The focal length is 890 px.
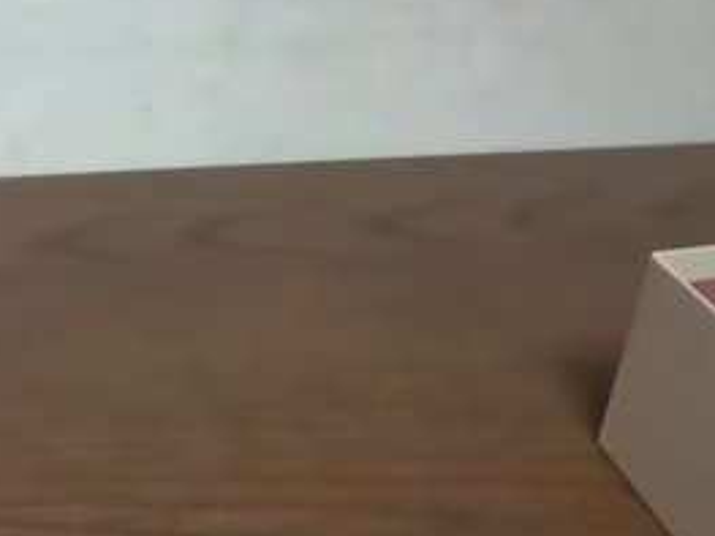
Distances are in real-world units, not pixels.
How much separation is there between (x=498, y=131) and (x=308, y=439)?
0.34 meters

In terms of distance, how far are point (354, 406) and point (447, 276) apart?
132 mm

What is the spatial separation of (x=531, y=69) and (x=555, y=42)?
0.02 metres

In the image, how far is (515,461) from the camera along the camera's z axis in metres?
0.37

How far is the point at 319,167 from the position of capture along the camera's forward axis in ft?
2.05

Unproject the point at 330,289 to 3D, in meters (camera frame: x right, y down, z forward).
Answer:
(-0.016, 0.012, 0.482)

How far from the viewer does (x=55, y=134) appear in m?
0.57

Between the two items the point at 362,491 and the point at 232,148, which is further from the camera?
the point at 232,148

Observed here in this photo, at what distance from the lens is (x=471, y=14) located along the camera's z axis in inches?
23.57

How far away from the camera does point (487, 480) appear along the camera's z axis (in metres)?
0.36

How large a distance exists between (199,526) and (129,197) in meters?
0.29

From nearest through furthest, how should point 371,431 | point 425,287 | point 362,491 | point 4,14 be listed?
point 362,491, point 371,431, point 425,287, point 4,14

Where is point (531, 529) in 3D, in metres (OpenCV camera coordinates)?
(0.065, 0.099, 0.341)

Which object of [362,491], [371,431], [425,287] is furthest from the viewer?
[425,287]

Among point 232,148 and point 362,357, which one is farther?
point 232,148

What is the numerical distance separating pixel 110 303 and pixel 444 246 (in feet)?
0.66

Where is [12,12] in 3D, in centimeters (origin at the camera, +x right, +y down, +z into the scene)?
(-21.2, -15.7, 52.5)

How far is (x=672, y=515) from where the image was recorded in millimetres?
339

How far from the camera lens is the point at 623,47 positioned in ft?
2.09

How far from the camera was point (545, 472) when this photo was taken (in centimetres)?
36.9

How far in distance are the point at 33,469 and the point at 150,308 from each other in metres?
0.13

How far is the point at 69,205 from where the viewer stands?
1.804 feet

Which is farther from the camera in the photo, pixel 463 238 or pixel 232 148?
pixel 232 148
